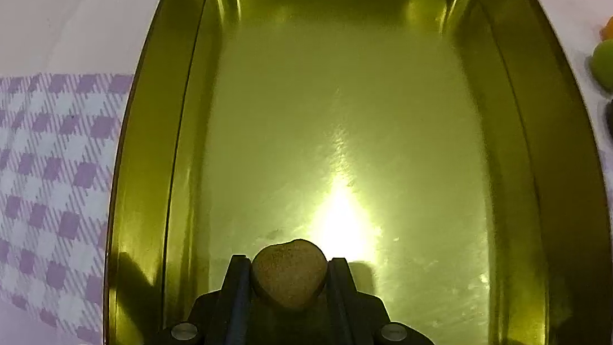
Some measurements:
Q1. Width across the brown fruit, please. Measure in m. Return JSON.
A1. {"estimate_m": 0.024}

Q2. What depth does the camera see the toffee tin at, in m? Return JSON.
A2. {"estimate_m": 0.116}

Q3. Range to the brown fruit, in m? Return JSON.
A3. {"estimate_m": 0.111}

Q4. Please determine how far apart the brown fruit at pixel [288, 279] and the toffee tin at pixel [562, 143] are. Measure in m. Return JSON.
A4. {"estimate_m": 0.130}

